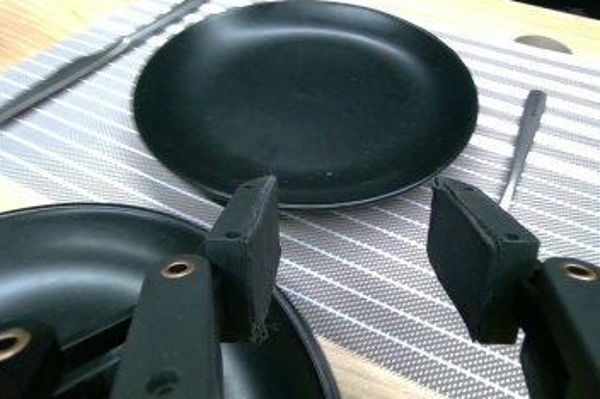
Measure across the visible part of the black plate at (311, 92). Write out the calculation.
True size ≈ 20.2 cm
Edges: (133, 104), (476, 104)
Apparent size = 476 − 133 = 343 px
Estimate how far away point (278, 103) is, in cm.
24.7
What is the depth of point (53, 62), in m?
0.283
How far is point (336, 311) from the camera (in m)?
0.168
